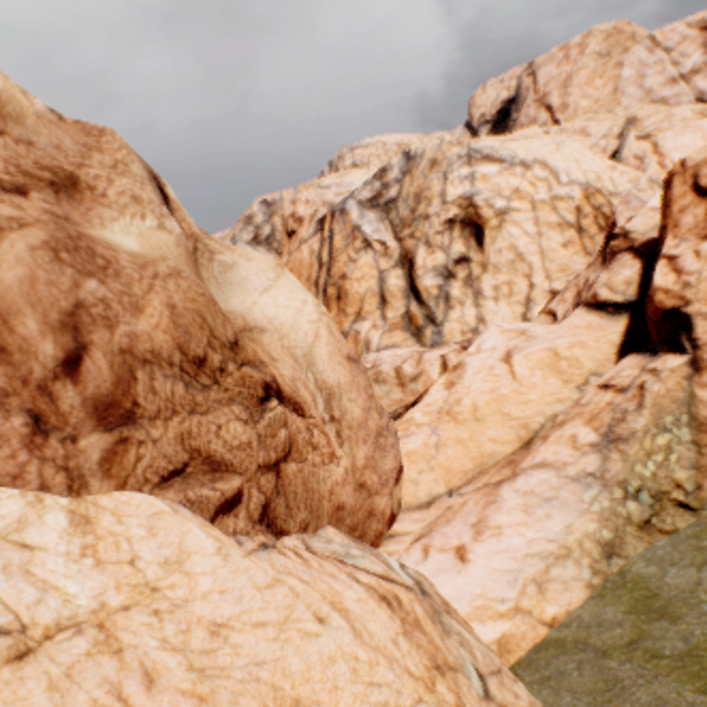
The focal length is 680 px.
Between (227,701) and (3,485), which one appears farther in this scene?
(3,485)

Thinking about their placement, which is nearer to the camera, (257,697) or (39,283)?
(257,697)

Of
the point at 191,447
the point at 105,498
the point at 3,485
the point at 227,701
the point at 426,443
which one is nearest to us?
the point at 227,701

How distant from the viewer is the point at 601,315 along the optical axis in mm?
21032

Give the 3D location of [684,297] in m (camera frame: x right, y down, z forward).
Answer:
(8.05, -1.31, 16.36)

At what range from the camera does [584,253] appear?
3155cm

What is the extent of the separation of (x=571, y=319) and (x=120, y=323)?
1518 centimetres

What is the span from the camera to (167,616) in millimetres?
7863

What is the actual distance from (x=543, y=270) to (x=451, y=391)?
13930 millimetres

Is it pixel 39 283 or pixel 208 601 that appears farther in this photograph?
pixel 39 283

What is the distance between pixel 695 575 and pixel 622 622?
190 centimetres

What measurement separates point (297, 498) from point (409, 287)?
21.8 metres

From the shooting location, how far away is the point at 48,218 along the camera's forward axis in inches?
393

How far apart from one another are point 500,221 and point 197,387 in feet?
79.0

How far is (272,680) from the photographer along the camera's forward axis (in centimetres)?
763

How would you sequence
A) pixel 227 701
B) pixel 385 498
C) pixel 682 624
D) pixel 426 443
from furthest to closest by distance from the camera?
pixel 426 443 → pixel 385 498 → pixel 682 624 → pixel 227 701

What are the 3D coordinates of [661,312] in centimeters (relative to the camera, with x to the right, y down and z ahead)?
(770, -97, 1683)

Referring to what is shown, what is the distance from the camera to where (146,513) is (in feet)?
30.3

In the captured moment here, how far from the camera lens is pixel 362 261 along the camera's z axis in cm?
3518

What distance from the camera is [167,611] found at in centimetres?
792

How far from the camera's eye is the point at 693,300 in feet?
53.0

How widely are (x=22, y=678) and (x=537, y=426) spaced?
48.0 feet

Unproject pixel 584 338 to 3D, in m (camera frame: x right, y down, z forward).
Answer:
(6.94, -0.40, 20.25)
